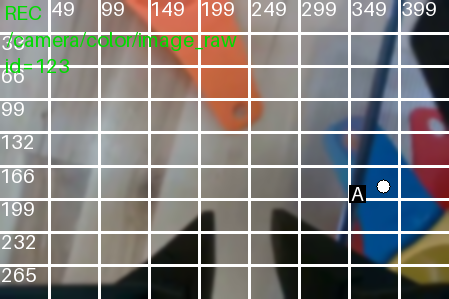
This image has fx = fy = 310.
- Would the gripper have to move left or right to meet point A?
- Right
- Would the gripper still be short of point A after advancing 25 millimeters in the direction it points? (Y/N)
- Y
